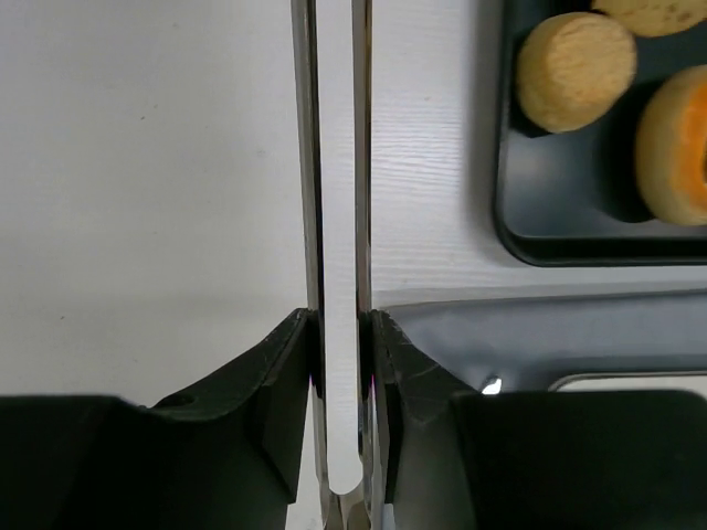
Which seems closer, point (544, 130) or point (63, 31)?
point (63, 31)

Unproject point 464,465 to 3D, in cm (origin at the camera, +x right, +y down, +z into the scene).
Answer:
(0.9, 1.6, 3.6)

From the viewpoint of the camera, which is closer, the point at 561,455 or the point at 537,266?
the point at 561,455

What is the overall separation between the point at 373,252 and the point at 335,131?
0.243 ft

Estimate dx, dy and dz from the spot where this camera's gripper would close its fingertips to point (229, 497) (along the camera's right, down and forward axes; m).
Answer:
(-0.013, 0.018, -0.085)

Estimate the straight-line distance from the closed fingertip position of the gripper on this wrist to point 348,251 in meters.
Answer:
0.113

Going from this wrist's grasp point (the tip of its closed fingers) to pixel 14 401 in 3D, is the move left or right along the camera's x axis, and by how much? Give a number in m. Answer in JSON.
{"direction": "left", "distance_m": 0.022}

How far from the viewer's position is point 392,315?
25.9 cm

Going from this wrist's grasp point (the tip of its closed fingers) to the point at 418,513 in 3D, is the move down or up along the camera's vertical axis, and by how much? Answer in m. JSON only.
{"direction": "down", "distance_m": 0.020}

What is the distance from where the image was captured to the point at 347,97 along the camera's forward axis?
24.6 cm

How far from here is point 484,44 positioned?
10.13 inches

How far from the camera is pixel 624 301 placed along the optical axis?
0.954 ft

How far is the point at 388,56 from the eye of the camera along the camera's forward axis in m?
0.248

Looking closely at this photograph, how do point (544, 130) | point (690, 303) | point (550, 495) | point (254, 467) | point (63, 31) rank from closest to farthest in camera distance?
point (550, 495) → point (254, 467) → point (63, 31) → point (544, 130) → point (690, 303)

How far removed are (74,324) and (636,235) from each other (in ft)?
1.179

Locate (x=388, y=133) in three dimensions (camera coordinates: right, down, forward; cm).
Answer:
(1.9, -8.2, 25.5)

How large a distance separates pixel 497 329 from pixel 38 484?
271 millimetres

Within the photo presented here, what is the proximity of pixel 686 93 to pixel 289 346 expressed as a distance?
0.281m

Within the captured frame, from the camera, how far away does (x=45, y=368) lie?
0.238m

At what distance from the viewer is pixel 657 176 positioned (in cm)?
26.0

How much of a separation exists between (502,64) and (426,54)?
43 millimetres

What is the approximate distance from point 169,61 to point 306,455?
24.1cm

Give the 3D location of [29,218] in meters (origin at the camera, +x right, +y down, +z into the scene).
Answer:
(-0.173, -0.028, 0.226)

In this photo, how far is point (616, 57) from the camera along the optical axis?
0.774ft

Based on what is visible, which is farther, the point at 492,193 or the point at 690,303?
the point at 690,303

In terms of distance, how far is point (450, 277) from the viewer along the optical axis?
0.276 meters

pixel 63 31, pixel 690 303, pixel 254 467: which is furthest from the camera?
pixel 690 303
